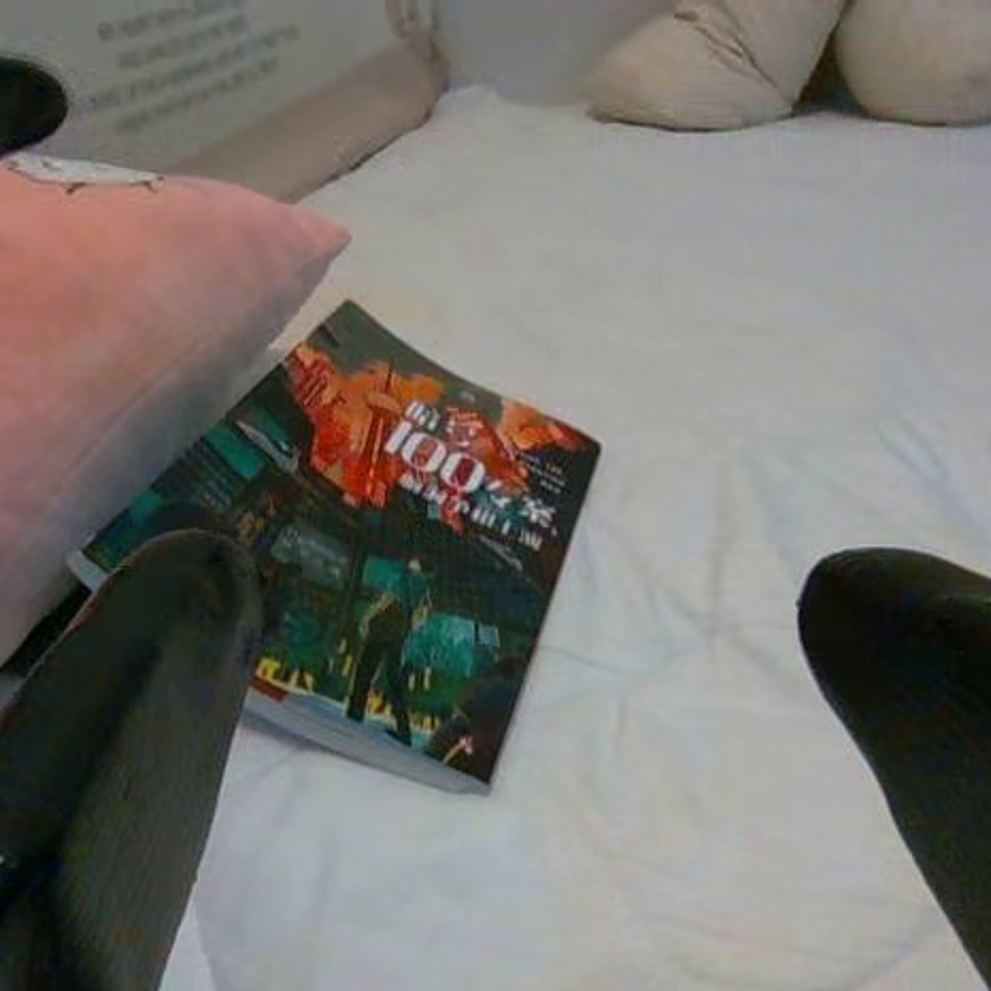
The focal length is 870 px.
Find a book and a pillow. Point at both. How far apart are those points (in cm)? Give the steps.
Book: pixel (400, 500), depth ~ 34.6 cm
Pillow: pixel (713, 64), depth ~ 98.1 cm
Difference in the image plane ~ 58.9 cm
Depth difference = 98.1 - 34.6 = 63.5 cm
Total distance = sqrt(difference in the image plane**2 + depth difference**2) = sqrt(58.9**2 + 63.5**2) = 86.6 cm
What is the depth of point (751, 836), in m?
0.261
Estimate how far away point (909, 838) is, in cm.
8.7
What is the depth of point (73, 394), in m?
0.308
